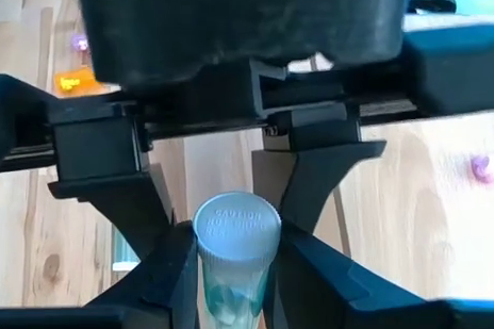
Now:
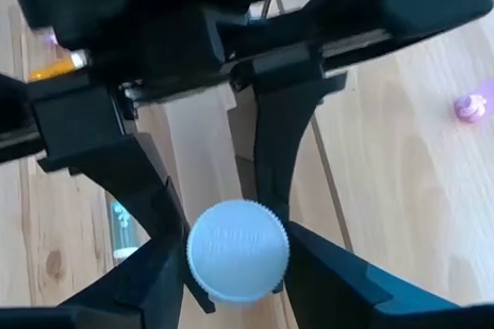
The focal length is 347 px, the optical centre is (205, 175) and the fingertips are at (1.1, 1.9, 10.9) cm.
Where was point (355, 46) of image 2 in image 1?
[389, 111]
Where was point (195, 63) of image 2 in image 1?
[233, 112]
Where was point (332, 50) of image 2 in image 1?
[368, 111]
